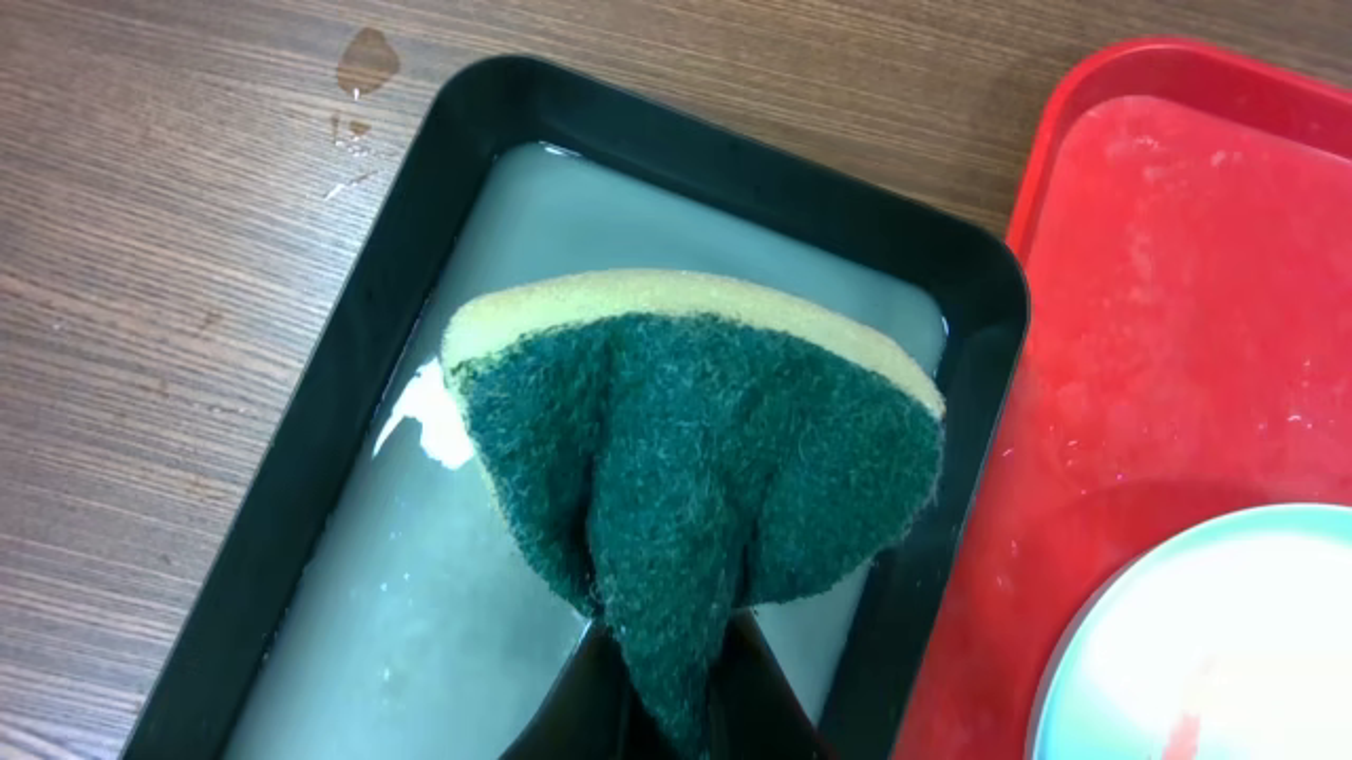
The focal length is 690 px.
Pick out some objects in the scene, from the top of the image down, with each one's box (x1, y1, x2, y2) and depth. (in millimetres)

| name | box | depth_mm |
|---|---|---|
| red tray | [896, 40, 1352, 760] | 245 |
| black tray | [125, 57, 1029, 760] | 222 |
| white bowl | [1029, 505, 1352, 760] | 223 |

